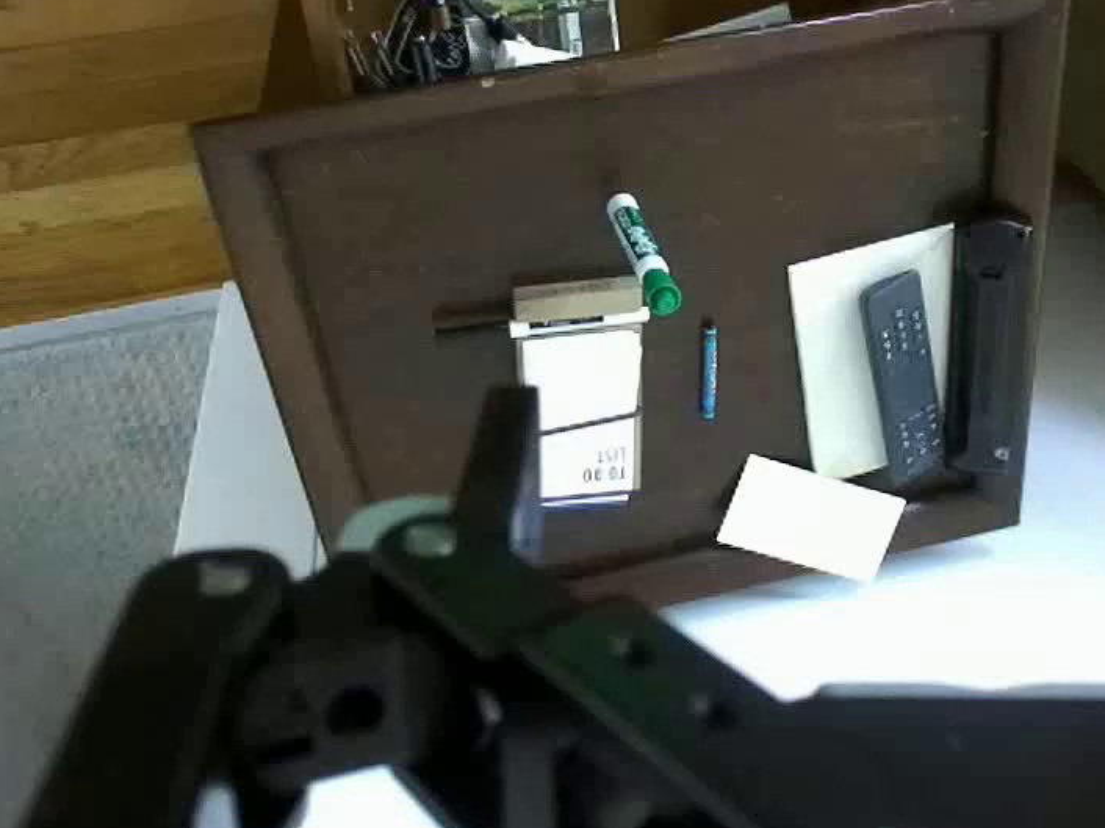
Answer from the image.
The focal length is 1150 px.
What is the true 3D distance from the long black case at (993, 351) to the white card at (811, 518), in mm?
187
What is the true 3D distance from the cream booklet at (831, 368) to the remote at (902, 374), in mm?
48
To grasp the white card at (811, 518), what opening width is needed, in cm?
7.2
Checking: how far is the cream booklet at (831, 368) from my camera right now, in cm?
79.6
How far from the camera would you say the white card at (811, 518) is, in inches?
33.6
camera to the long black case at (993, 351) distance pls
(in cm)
77.2
